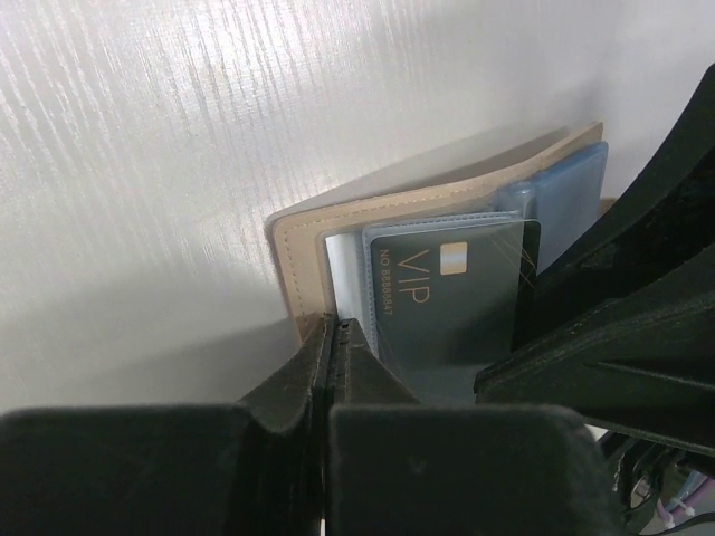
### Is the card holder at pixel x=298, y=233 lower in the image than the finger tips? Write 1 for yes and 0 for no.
0.

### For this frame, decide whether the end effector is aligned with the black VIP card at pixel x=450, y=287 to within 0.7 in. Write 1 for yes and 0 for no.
0

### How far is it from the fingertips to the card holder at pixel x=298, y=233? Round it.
Distance is 4 cm.

